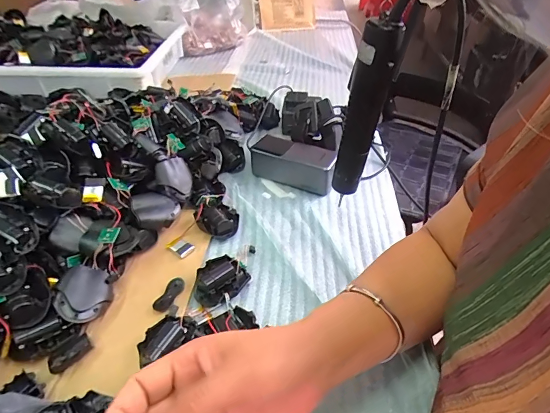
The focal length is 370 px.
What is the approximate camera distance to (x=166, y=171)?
0.519 m

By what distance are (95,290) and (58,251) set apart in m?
0.087

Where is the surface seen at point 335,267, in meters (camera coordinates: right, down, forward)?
(0.074, 0.074, 0.444)

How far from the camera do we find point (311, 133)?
581 mm

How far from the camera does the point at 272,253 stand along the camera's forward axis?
1.530 feet

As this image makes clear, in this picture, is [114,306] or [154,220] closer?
[114,306]

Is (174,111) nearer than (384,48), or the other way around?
(384,48)

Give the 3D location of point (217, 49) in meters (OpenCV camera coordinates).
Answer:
(-0.159, -0.439, 1.065)

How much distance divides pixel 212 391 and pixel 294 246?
26.9 cm

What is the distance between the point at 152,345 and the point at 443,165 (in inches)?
39.59

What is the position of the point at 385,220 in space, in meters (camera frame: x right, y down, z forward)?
(0.153, 0.019, 0.502)

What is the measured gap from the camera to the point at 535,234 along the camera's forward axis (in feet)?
0.687

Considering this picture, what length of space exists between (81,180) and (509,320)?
1.605 ft

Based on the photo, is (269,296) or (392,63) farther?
(269,296)

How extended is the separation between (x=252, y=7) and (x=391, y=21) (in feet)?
2.865

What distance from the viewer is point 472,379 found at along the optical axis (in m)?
0.227

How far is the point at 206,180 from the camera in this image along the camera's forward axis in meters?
0.557

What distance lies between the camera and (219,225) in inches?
19.23

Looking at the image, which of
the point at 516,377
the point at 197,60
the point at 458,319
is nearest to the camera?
the point at 516,377

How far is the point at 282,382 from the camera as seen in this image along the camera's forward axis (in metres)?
0.234

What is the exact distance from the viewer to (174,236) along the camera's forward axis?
0.491 meters

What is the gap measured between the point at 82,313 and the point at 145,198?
0.516 ft

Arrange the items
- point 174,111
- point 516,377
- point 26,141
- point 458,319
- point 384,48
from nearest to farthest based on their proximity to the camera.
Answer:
point 516,377 < point 458,319 < point 384,48 < point 26,141 < point 174,111
